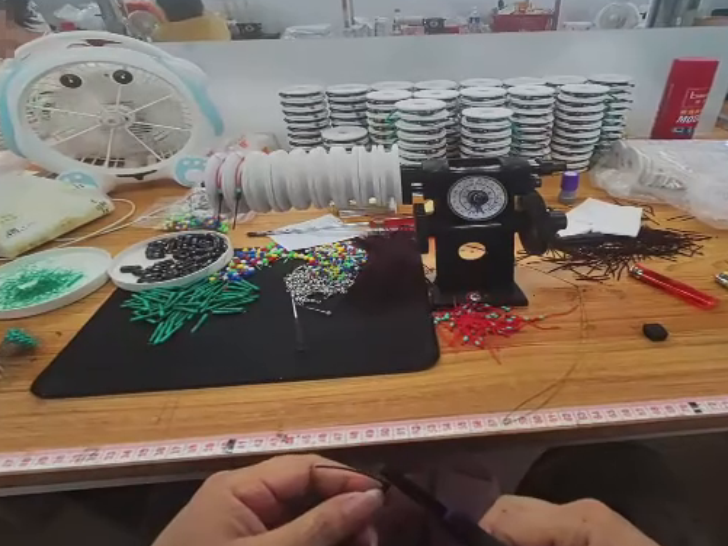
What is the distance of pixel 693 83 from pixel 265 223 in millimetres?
717

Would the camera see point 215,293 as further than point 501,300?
Yes

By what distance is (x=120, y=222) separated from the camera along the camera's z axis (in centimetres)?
63.5

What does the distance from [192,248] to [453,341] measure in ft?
1.059

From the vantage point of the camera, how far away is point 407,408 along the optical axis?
35.5cm

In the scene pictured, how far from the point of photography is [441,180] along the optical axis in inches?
14.42

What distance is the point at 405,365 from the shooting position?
1.271 ft

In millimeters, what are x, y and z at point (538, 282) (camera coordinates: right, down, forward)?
(172, 12, 451)

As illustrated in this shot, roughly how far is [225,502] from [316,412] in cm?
11.5

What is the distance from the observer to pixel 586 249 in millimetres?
489

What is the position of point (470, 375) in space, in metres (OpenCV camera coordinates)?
(0.081, 0.098, 0.370)

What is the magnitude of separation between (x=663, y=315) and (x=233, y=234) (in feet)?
1.517

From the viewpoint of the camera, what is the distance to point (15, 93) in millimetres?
562

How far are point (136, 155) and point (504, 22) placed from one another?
283.0 cm

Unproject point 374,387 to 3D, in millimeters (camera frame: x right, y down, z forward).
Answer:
(11, 106, 374)

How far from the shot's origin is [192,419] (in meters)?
0.371

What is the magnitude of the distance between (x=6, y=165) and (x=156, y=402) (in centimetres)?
54.3

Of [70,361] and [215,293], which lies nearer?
[70,361]

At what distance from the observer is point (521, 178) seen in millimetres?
363

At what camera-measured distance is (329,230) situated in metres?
0.578
